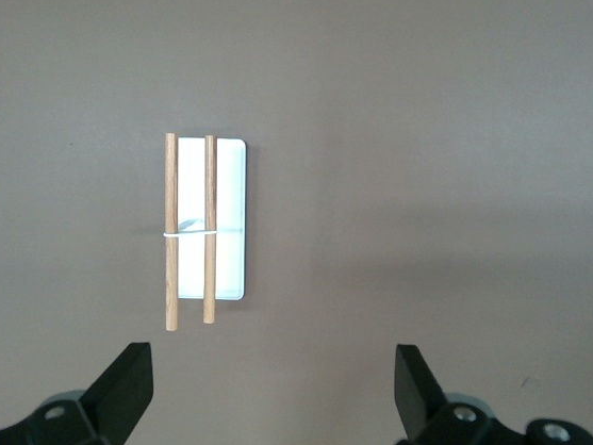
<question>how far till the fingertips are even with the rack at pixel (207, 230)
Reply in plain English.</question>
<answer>The remaining forward travel before the fingers are even with the rack at pixel (207, 230) is 14.2 in.</answer>
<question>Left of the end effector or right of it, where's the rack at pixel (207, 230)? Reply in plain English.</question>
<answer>Measured against the claw, the rack at pixel (207, 230) lies left.</answer>
